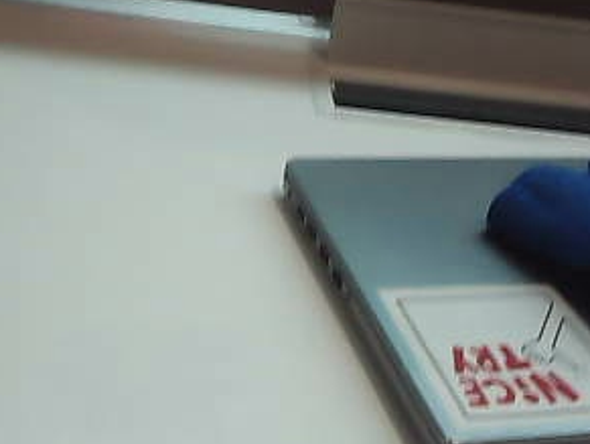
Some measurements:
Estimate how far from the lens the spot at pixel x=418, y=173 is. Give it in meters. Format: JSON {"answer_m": 0.553}
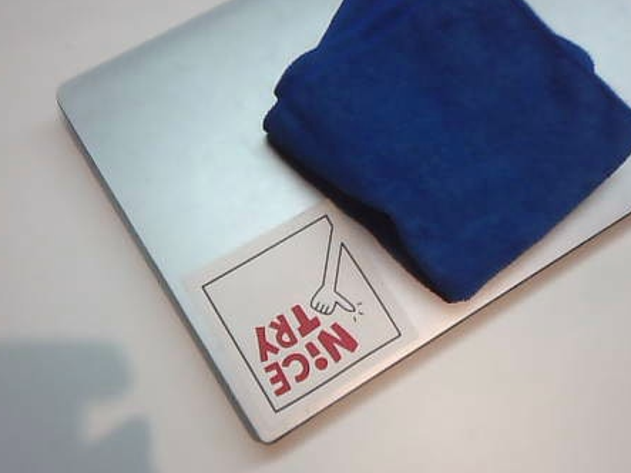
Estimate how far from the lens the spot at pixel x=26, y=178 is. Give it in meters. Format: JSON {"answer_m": 0.381}
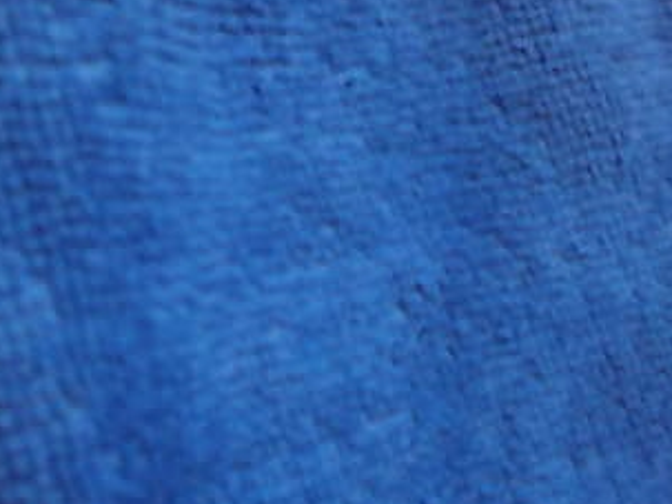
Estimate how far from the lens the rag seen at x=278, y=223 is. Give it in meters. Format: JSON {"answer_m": 0.119}
